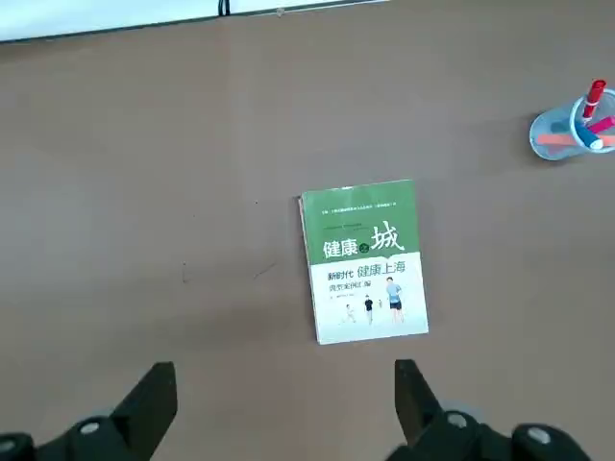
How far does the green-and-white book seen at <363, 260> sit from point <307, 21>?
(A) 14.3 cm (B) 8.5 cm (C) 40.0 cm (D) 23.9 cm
(C) 40.0 cm

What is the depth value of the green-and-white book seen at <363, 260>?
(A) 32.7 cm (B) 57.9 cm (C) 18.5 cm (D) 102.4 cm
(B) 57.9 cm

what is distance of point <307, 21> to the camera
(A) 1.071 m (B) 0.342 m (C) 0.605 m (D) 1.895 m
(C) 0.605 m

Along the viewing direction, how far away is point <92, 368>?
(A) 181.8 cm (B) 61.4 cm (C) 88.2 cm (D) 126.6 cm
(B) 61.4 cm

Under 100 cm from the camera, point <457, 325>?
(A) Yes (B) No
(A) Yes

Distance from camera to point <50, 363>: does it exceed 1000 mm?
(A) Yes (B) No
(B) No

